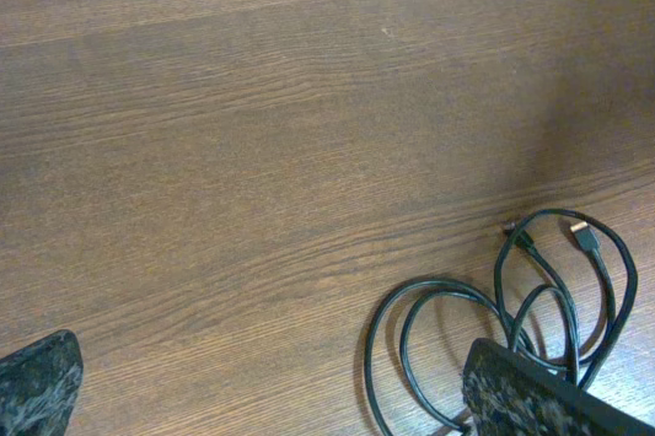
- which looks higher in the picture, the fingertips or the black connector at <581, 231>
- the black connector at <581, 231>
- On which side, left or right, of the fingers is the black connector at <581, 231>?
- right
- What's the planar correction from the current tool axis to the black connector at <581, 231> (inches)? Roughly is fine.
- right: 11in, down: 4in
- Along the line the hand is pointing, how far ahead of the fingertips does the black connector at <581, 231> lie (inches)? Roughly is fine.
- approx. 10in
